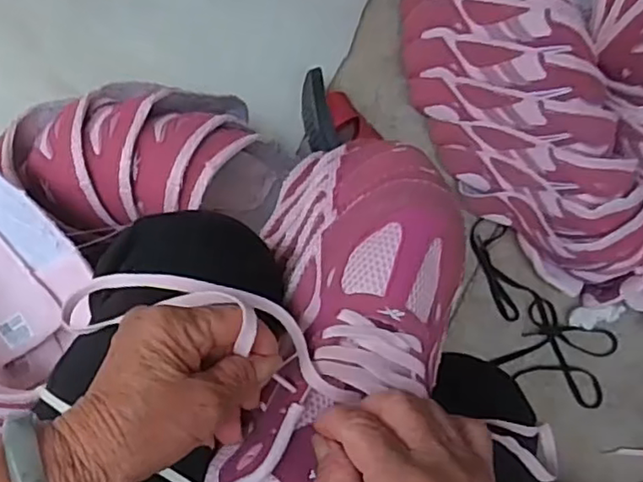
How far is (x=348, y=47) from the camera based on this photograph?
0.885 m

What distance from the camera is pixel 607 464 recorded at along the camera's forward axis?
2.797 feet

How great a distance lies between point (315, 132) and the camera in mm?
779

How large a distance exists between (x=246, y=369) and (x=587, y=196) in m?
0.563

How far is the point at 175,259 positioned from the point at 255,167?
0.325 metres

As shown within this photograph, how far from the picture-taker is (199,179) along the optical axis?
58.5 cm

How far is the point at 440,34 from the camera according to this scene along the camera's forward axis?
0.834 metres

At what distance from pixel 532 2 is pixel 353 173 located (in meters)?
0.444

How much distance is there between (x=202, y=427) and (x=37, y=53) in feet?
2.298

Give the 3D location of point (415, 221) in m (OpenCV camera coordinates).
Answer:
(0.051, -0.008, 0.372)

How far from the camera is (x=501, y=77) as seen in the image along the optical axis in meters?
0.787

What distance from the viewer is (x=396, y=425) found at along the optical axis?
286 mm

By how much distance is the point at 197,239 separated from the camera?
1.349ft

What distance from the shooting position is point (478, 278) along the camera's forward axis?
862mm

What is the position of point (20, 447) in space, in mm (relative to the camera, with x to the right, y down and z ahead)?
(-124, 85, 238)

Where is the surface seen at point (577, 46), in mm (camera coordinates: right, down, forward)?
(274, -205, 767)

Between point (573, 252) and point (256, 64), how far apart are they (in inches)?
18.58

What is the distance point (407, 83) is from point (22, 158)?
48.7 centimetres
